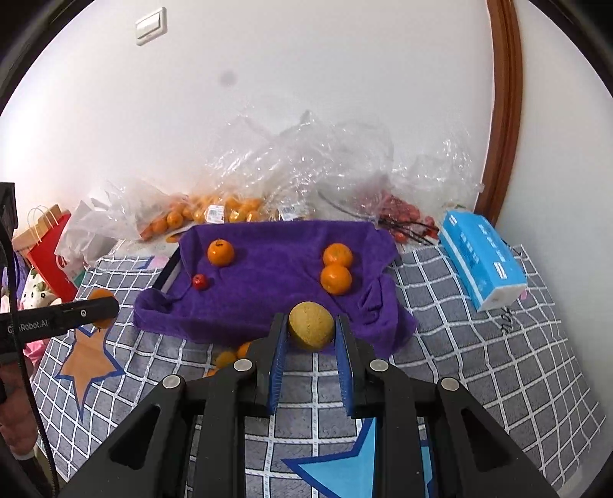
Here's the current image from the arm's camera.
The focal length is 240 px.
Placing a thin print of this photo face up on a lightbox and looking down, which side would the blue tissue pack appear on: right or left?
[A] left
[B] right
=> B
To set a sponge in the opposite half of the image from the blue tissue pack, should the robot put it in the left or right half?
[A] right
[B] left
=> B
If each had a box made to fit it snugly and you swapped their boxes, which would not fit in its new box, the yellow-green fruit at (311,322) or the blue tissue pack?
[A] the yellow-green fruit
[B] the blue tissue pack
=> B
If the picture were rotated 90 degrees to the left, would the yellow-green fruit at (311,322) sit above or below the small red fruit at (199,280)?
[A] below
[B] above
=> B
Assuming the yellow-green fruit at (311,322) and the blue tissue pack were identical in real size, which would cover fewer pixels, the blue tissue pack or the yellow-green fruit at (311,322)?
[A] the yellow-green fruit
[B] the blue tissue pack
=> B
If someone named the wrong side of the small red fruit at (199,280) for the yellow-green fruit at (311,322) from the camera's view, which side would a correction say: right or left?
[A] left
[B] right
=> B
